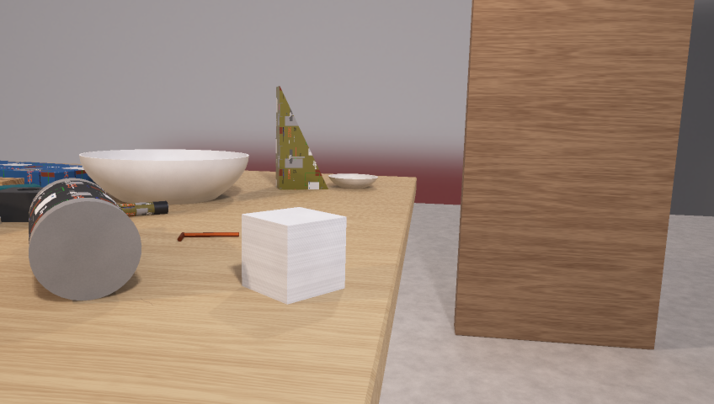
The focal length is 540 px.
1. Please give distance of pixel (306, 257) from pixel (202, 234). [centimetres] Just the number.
19.4
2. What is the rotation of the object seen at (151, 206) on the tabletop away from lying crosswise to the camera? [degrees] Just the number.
36
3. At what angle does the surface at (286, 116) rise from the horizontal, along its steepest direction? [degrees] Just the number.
90
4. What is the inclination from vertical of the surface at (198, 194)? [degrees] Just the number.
49
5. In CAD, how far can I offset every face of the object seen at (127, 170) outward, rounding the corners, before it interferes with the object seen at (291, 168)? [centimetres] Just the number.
6.4
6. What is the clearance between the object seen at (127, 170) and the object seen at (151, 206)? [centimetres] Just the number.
3.1
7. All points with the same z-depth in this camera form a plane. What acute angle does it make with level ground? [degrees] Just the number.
81
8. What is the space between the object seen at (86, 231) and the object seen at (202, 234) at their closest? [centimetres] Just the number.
5.5
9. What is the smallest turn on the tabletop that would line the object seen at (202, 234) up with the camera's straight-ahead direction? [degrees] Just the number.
80
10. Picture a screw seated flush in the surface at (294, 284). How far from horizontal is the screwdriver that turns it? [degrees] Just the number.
0
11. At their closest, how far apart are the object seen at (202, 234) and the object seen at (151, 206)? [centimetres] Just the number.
11.3
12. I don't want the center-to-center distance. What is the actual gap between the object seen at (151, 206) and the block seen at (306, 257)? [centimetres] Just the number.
26.6
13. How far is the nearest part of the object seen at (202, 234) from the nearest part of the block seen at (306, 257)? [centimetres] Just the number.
12.7
